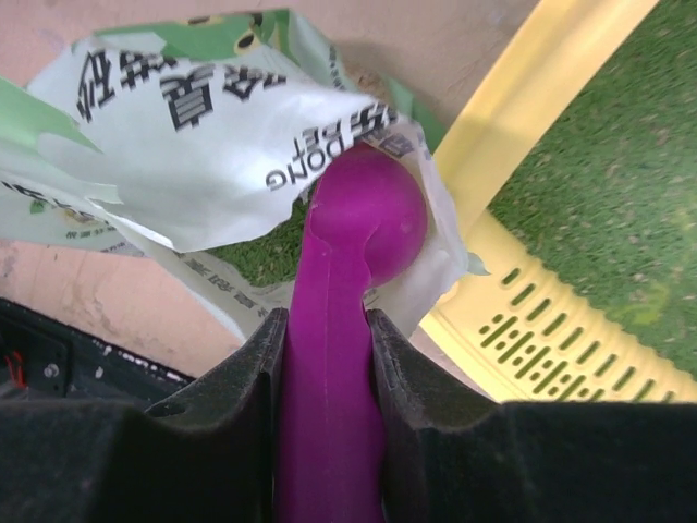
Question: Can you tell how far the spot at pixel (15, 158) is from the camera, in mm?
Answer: 137 millimeters

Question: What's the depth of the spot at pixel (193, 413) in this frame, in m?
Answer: 0.068 meters

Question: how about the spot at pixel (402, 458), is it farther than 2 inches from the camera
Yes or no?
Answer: Yes

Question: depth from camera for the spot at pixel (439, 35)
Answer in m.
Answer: 0.315 meters

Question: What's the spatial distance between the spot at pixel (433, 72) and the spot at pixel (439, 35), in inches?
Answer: 0.9 inches

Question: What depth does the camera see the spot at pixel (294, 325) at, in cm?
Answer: 12.1 centimeters

